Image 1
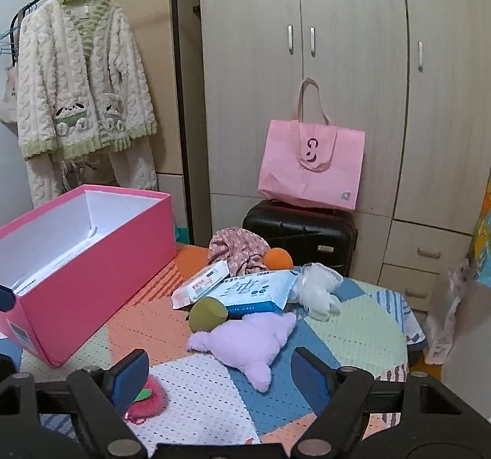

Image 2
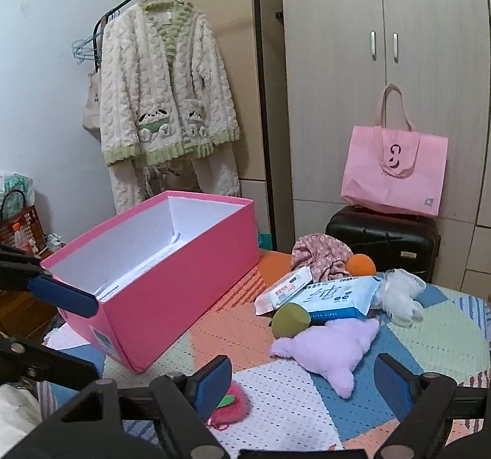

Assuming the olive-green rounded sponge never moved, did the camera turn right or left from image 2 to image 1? right
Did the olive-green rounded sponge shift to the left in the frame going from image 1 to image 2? no
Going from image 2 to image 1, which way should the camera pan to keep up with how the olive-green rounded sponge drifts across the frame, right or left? left
